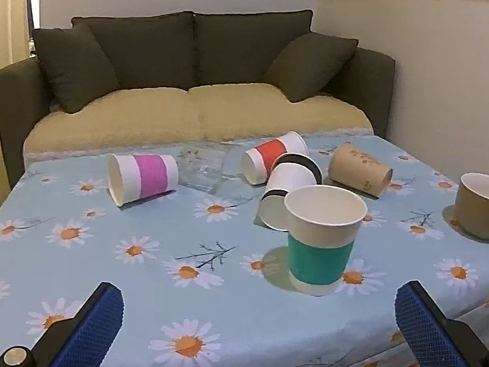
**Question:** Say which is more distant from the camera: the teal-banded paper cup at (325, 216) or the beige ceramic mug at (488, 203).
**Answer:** beige ceramic mug

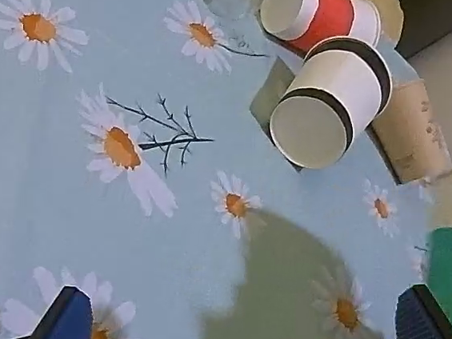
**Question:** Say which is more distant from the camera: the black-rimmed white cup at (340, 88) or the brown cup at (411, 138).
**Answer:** brown cup

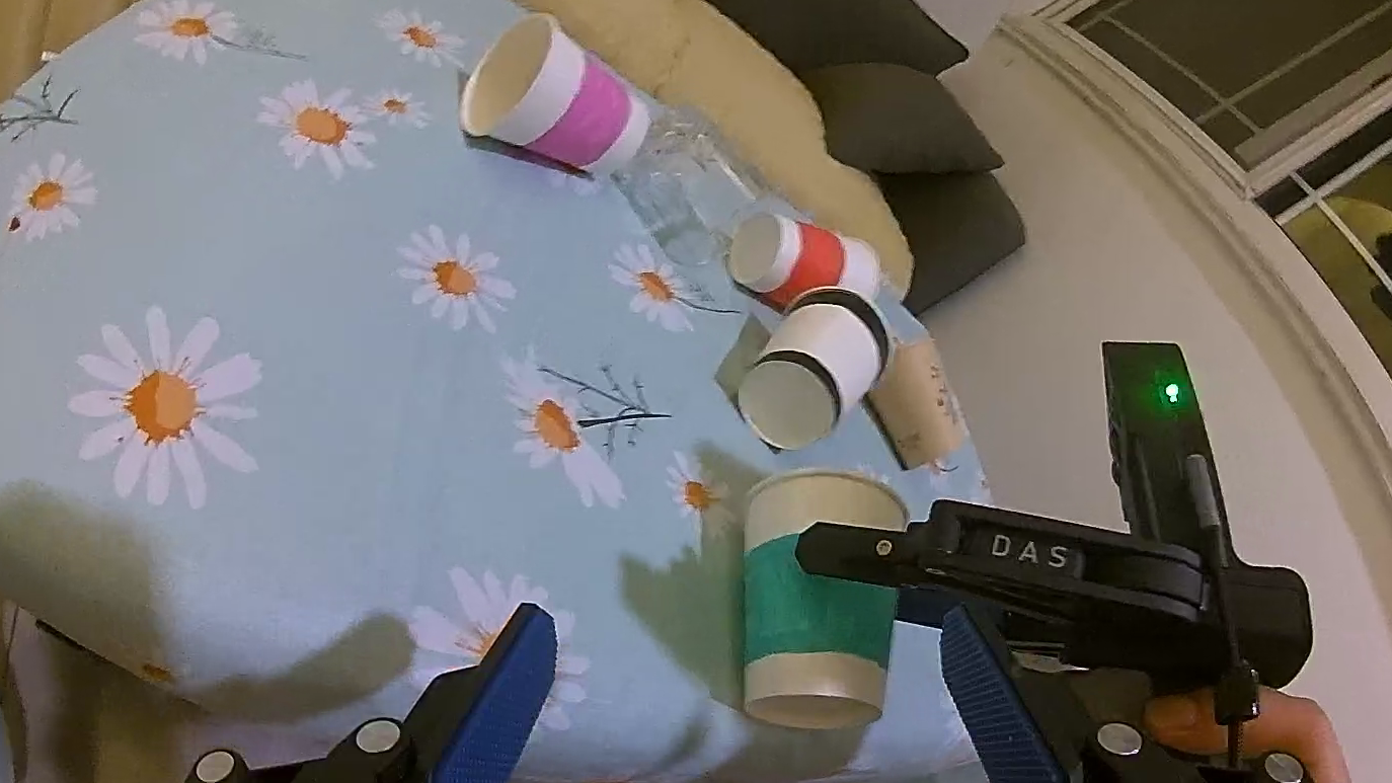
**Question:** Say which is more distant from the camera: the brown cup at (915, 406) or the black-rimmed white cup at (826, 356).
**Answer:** brown cup

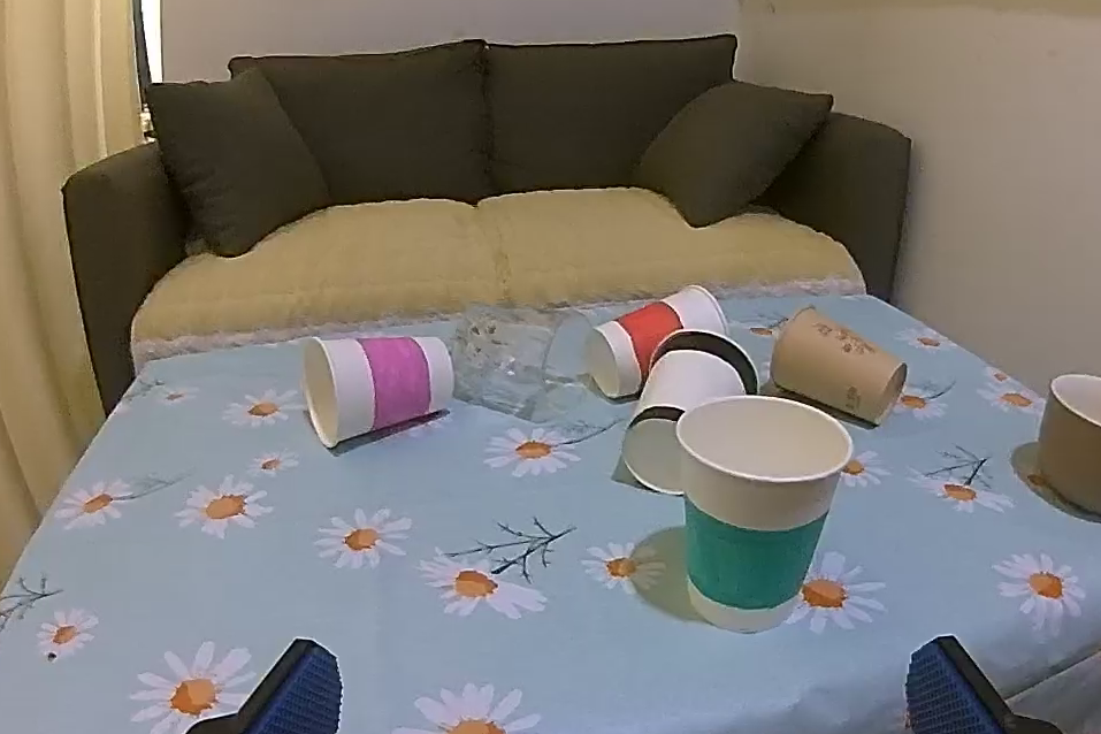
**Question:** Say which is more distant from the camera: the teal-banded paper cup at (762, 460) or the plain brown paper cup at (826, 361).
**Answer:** plain brown paper cup

